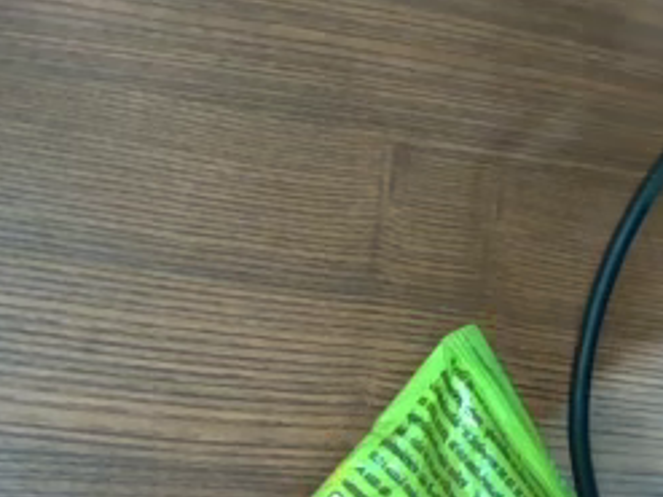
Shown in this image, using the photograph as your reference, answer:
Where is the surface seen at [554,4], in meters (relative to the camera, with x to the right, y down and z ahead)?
(0.077, -0.084, 0.294)

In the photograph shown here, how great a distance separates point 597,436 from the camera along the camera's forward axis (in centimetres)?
26.8

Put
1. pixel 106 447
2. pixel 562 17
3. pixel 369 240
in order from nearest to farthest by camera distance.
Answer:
pixel 106 447 < pixel 369 240 < pixel 562 17

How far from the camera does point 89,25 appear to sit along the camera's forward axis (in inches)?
10.12

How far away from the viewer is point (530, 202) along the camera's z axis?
0.278m

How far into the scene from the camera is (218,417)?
0.803 ft

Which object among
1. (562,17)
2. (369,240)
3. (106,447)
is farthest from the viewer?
(562,17)

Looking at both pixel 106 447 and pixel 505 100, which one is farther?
pixel 505 100

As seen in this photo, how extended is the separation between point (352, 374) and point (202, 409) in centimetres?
4.3

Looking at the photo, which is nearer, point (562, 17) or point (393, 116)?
point (393, 116)

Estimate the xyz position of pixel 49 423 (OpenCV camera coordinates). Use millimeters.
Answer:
(-73, 45, 235)

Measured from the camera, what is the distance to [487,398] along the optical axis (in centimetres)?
23.1

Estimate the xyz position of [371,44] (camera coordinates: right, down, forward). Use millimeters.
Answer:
(13, -65, 276)

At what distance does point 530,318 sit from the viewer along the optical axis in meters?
0.270

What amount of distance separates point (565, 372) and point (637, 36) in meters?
0.123

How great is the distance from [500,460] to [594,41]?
15.1 cm

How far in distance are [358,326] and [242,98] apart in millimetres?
76

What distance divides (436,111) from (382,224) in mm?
42

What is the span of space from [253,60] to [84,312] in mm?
89

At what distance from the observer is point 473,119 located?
278mm

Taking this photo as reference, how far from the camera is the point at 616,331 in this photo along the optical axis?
0.276 m

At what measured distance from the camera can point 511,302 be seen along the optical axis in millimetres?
270
